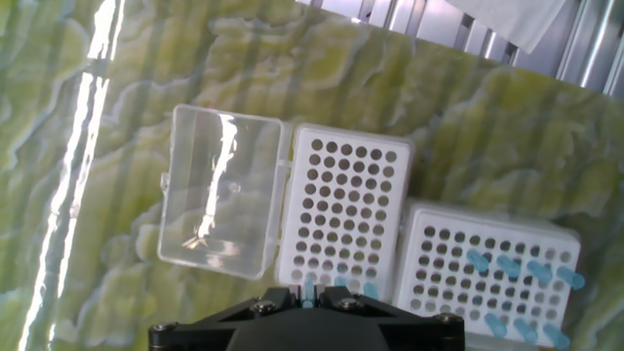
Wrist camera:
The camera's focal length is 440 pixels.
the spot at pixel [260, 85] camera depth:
35.7 cm
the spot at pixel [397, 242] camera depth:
31.9 cm
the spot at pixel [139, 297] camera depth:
38.0 cm
